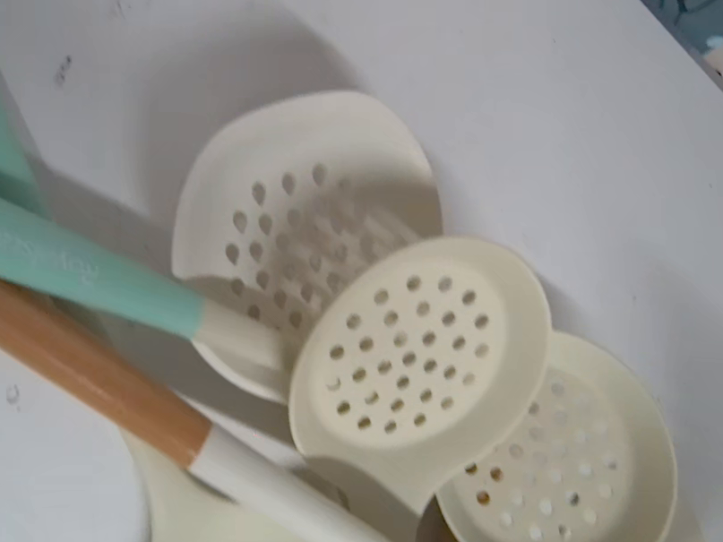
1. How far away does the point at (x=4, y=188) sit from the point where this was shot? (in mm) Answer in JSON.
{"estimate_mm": 184}
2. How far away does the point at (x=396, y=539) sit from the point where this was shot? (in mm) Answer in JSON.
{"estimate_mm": 236}
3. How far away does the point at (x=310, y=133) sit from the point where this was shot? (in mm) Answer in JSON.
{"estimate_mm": 224}
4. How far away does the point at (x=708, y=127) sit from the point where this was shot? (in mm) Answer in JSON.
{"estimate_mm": 454}
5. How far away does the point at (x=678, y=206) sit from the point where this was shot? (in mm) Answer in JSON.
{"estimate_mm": 423}
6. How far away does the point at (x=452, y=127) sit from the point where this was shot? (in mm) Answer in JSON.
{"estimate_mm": 319}
